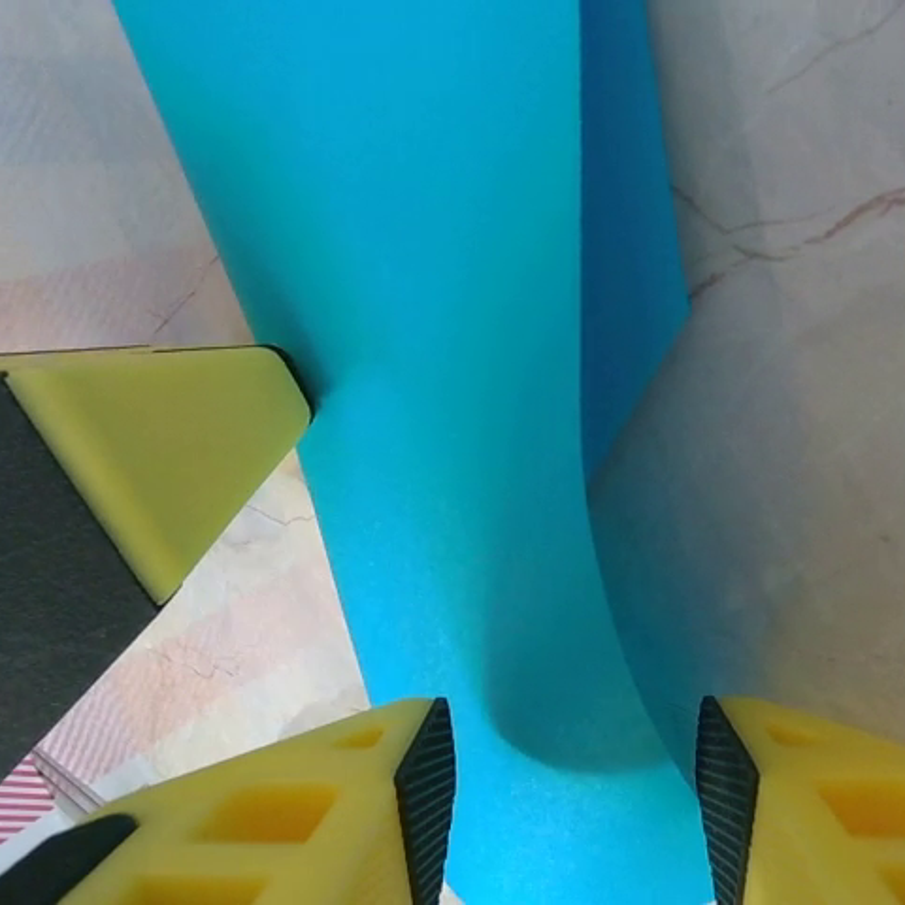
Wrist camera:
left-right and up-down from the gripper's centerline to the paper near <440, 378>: left: 1.9 cm, then up: 3.5 cm
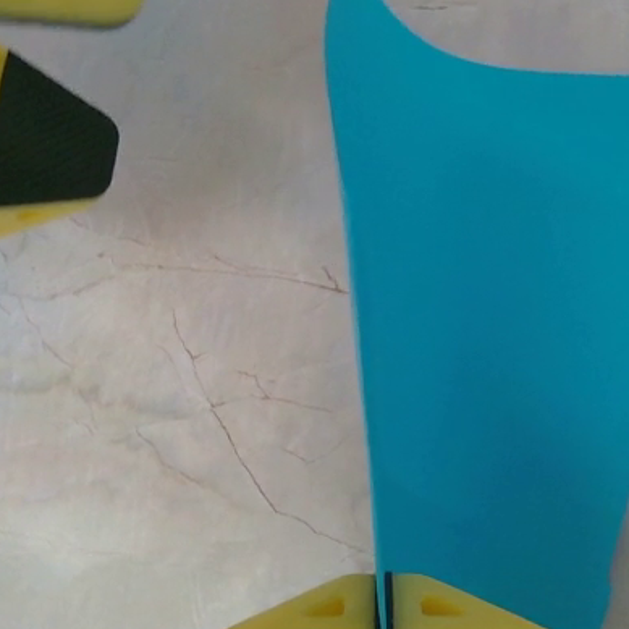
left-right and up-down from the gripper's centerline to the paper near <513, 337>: right: 2.5 cm, then up: 2.3 cm
